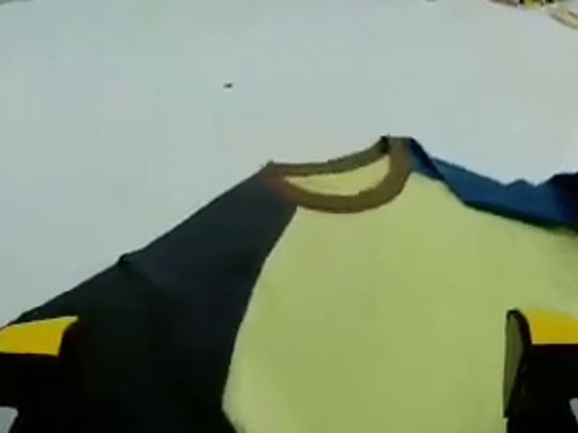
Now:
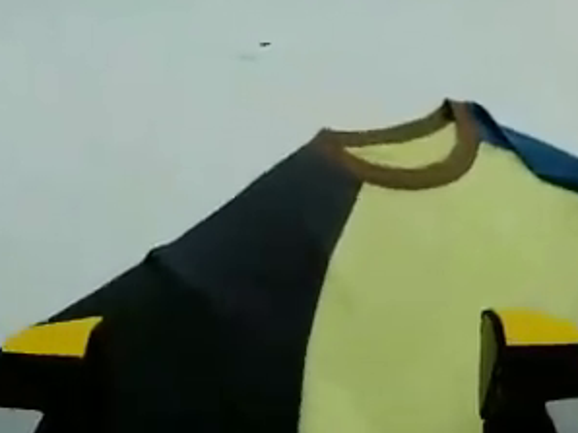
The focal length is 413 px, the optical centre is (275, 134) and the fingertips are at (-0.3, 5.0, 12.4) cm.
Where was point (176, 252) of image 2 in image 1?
[142, 259]
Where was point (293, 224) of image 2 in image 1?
[236, 240]
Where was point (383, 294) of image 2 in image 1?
[311, 300]
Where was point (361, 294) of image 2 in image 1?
[291, 299]
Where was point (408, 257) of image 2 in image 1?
[332, 269]
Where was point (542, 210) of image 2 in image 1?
[467, 232]
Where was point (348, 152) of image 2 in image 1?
[287, 181]
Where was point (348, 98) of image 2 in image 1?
[308, 129]
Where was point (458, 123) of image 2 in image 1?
[392, 155]
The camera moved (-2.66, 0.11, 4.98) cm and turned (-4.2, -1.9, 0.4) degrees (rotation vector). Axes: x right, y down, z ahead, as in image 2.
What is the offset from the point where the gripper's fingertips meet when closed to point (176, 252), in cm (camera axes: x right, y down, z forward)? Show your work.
Match in image 1: (142, 259)
Lens distortion: too large to triangulate
Depth by eye ≈ 20.8 cm
Right of the camera ≈ -5.2 cm
Down from the camera ≈ 6.2 cm
Offset = (right, down, depth) - fingertips = (-5.2, 6.2, 20.8) - (-0.3, 5.0, 12.4) = (-4.9, 1.2, 8.4) cm
Between the fingers? no
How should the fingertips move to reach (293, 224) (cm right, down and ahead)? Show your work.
Match in image 1: (236, 240)
Lens distortion: small
With the camera's turn undone = (236, 240) rotated by (4.2, 1.9, -0.4) degrees = (251, 208)
Parallax in x = 251 - 293 = -42 px
Pixels from centre = 251 - 275 = -24 px
Depth = (focal length · move right - pixels from centre · move ahead) / parallax = (413 · (-2.66) - (-24) · 4.98) / (-42) = (-1098.58 - (-119.52)) / (-42) = -979.06 / (-42) = 23.3 cm
Right of the camera = (x - centre x) · depth / focal length = (293 - 275) · 23.3 / 413 = 1.0 cm
Down from the camera = (y - centre y) · depth / focal length = (224 - 134) · 23.3 / 413 = 5.1 cm
Offset = (right, down, depth) - fingertips = (1.0, 5.1, 23.3) - (-0.3, 5.0, 12.4) = (1.3, 0.1, 10.9) cm
Between the fingers? no
